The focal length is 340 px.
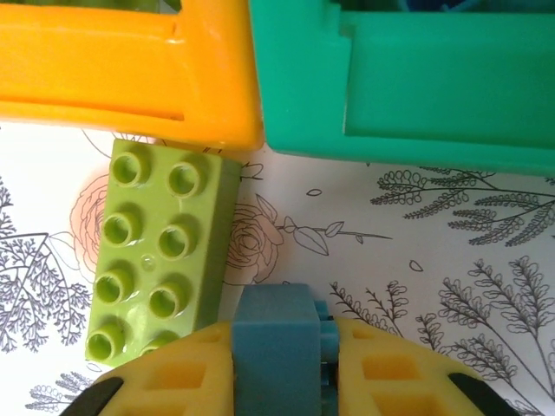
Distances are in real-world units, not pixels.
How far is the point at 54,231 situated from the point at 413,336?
0.123m

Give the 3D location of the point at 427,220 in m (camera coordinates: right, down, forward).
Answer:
(0.042, 0.004, 0.096)

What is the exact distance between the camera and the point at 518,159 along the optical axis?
0.192 ft

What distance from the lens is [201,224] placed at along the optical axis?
0.088 meters

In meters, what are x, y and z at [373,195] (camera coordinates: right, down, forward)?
(0.027, -0.004, 0.098)

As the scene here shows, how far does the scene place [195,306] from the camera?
89mm

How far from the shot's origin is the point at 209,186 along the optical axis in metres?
0.087

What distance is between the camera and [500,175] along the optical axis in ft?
0.302

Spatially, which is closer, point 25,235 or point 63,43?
point 63,43

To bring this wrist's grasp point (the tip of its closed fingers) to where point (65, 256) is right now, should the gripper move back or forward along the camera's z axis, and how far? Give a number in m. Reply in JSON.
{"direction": "forward", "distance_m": 0.024}

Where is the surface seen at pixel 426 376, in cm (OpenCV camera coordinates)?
(2.8, 3.2, 6.3)

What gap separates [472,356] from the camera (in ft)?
0.312

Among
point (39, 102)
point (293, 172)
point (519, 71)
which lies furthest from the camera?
point (293, 172)

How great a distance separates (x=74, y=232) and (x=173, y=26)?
0.287 feet

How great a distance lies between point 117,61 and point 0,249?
0.326ft

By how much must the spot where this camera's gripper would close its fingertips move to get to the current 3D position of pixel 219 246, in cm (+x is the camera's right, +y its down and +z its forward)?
(-1.8, -2.4, 0.4)

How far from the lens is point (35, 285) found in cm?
12.0

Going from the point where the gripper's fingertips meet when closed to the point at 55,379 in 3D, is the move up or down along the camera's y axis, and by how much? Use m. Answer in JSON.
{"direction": "down", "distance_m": 0.026}

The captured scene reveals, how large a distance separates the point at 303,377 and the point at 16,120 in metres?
0.094

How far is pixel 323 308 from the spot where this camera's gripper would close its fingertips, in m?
0.014

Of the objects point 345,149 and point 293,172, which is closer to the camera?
point 345,149

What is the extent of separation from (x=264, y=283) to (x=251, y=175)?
0.110 feet

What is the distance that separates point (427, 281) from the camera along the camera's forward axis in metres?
0.097

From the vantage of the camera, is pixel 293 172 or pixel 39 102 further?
pixel 293 172

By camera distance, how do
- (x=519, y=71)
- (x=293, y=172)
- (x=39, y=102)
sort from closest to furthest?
(x=519, y=71) → (x=39, y=102) → (x=293, y=172)

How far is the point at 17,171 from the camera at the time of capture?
4.71 inches
